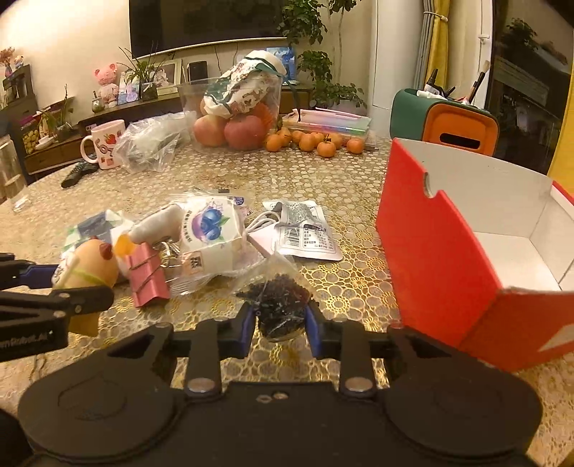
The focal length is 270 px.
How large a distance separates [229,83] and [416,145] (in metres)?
0.399

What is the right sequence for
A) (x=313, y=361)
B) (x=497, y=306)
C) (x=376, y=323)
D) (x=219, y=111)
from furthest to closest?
(x=219, y=111) → (x=376, y=323) → (x=313, y=361) → (x=497, y=306)

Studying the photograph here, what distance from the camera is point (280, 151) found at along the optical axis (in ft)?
1.659

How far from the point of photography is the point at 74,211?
35.6cm

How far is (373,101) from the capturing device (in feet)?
4.757

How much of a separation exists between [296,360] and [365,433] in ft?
0.488

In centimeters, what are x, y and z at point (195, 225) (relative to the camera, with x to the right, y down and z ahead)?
(-7.3, -1.7, 21.7)

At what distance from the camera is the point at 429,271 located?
16.1 centimetres

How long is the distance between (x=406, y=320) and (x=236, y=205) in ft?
0.577

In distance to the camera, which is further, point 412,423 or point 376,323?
point 376,323

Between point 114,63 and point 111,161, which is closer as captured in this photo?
point 111,161

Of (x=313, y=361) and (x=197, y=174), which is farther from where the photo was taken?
(x=197, y=174)

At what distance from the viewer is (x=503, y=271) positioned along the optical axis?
0.238 meters

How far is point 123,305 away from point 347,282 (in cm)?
21.1

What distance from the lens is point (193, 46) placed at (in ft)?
4.612

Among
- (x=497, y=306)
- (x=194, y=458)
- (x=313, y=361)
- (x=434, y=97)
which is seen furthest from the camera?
(x=434, y=97)

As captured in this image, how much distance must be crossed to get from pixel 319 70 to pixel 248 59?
1.273 meters

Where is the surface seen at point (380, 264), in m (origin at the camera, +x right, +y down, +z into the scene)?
(0.100, 0.020, 0.258)

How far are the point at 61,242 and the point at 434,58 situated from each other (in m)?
1.692

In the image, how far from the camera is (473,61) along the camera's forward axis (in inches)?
35.67

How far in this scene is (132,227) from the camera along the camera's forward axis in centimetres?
20.7

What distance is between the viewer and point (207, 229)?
8.54 inches

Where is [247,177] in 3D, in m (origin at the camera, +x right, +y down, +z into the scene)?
(-0.055, -0.108, 0.414)
